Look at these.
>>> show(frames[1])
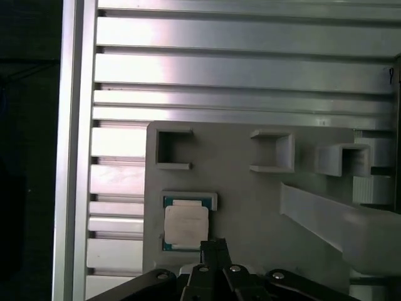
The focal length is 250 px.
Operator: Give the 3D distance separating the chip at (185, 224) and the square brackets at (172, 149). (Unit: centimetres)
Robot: 7.7 cm.
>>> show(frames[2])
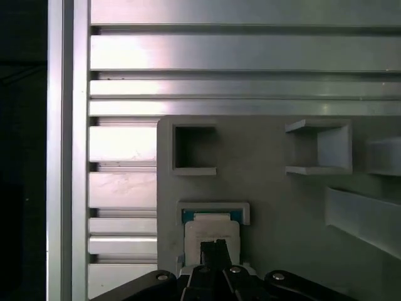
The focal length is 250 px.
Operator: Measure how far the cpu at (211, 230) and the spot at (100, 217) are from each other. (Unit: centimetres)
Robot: 10.0 cm.
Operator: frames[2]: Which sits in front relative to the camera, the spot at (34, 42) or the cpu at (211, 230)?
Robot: The cpu at (211, 230).
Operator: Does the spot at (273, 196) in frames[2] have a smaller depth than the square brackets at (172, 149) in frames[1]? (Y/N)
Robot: Y.
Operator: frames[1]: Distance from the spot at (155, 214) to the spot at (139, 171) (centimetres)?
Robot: 4.8 cm.
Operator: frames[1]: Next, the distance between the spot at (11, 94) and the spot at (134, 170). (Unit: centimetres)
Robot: 117.8 cm.
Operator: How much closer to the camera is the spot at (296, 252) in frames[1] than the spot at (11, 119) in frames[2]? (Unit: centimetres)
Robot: 79.9 cm.
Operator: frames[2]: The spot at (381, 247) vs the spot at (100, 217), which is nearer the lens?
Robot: The spot at (381, 247).
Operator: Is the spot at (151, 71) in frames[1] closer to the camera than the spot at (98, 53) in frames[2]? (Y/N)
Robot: N.
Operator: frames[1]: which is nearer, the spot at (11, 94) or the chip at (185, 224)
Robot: The chip at (185, 224).
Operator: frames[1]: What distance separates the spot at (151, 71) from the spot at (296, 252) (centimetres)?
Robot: 24.5 cm.
